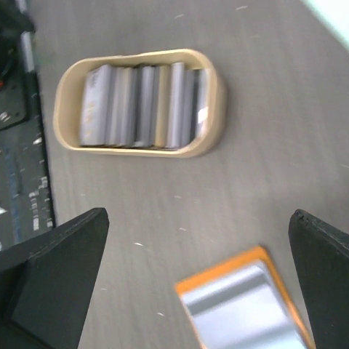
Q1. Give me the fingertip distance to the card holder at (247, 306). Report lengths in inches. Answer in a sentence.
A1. The gap from the gripper tips to the card holder at (247, 306) is around 7.1 in.

